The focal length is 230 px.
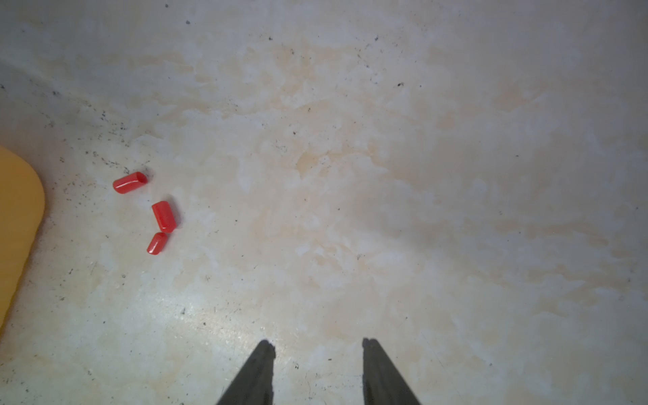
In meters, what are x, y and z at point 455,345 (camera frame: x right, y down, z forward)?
(0.108, 0.098, 0.180)

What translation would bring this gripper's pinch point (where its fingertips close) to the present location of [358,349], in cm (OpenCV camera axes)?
(3.1, 5.4, 9.0)

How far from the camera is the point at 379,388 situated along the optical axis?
0.070 metres

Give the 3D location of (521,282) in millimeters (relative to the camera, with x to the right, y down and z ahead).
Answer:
(157, 51, 176)

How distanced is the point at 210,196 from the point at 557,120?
280 mm

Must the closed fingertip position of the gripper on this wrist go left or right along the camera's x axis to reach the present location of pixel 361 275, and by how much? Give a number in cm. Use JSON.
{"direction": "right", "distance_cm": 3.3}

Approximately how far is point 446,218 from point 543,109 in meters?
0.107

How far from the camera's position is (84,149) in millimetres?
198

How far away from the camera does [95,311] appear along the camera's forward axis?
0.200 m

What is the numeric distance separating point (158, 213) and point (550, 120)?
1.037 feet

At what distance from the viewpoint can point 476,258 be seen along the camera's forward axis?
0.586 ft

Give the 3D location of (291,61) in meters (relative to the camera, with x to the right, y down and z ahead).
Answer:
(-0.023, -0.116, 0.186)

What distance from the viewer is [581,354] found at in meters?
0.174

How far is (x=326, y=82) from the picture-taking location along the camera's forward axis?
0.606ft

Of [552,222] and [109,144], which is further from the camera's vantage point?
[109,144]

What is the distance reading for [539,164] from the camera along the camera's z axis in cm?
17.5

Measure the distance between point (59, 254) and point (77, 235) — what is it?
0.024m

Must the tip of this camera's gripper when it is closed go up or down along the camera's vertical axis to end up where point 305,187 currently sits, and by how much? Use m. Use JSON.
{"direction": "up", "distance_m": 0.070}

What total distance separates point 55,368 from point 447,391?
0.340 meters

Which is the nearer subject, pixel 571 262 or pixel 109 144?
pixel 571 262

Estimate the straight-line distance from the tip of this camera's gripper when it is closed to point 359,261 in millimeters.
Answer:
96

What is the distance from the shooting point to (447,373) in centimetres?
18.1

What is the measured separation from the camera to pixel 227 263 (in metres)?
0.191

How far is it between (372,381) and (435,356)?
0.453 feet
